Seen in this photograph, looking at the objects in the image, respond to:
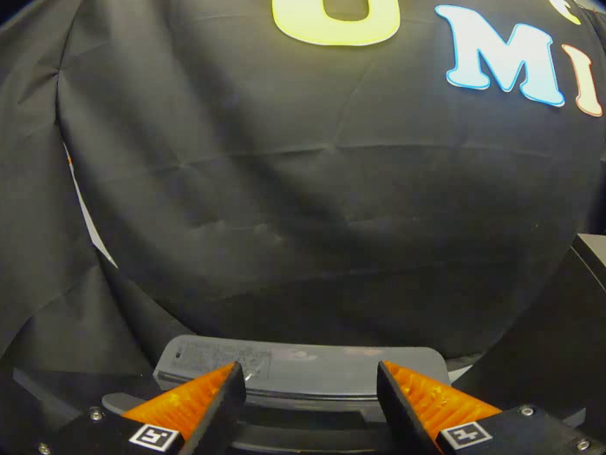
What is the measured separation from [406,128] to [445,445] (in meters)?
0.68

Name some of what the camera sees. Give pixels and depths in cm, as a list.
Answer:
- washing machine (309,379): 28.8 cm

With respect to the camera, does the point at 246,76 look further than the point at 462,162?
No

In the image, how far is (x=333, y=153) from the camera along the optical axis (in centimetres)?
62.7

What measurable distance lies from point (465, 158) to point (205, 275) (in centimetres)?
76.0

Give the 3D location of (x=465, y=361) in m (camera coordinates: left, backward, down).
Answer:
(-0.717, -0.971, 0.665)

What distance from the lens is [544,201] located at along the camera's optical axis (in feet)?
2.09

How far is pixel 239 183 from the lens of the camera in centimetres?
63.5

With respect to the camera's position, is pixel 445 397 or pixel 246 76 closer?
pixel 445 397

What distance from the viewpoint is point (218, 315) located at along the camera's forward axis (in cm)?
78.3

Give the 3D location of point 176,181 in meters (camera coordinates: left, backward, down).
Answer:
(0.285, -0.591, -0.122)

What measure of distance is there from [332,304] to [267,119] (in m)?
0.61

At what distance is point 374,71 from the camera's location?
538 mm

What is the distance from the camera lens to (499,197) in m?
0.66

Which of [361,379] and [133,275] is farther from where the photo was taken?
[133,275]

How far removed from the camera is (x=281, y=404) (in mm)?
268

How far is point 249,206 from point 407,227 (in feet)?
1.35

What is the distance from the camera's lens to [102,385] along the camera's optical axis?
1.584ft
